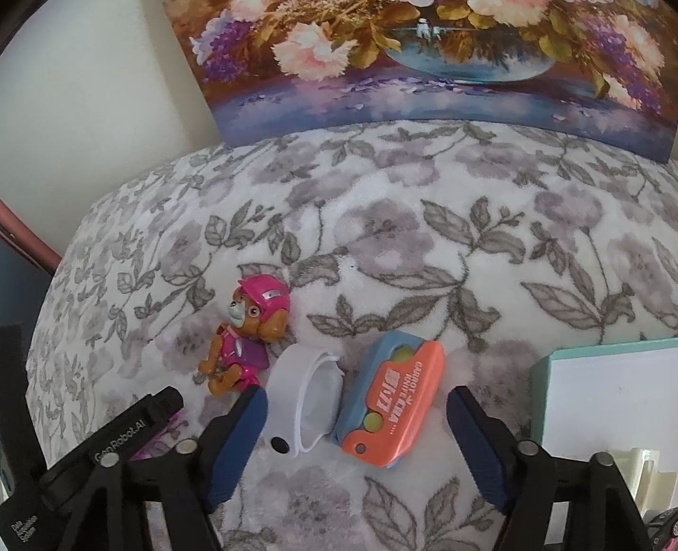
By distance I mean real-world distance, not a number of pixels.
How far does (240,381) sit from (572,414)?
0.656 feet

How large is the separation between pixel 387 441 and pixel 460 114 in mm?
305

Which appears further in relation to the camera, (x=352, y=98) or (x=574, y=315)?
(x=352, y=98)

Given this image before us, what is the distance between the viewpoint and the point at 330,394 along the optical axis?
0.15 m

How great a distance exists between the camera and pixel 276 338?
17.2 cm

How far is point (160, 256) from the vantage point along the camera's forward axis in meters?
0.28

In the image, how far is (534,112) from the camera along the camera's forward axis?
0.22m

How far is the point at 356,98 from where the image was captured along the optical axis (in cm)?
27.5

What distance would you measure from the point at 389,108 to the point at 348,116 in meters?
0.05

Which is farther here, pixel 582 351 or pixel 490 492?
pixel 582 351

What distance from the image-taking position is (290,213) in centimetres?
24.5

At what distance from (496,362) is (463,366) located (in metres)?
0.02

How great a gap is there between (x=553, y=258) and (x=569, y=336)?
0.187 feet

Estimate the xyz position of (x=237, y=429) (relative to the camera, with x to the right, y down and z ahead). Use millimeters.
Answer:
(-33, 48, 79)

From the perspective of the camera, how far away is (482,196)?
0.20m

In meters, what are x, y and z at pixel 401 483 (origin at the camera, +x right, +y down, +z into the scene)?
(0.033, 0.110, 0.123)

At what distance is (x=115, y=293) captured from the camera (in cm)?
28.2

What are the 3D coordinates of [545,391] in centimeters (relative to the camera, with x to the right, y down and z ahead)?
(9.5, 5.1, 10.2)

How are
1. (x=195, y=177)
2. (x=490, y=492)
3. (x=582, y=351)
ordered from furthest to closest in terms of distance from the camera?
(x=195, y=177), (x=582, y=351), (x=490, y=492)

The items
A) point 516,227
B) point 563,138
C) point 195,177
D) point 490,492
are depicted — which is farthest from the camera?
point 195,177

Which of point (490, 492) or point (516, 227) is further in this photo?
point (516, 227)

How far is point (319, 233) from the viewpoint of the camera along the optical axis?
0.22 metres

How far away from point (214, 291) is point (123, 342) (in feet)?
0.43
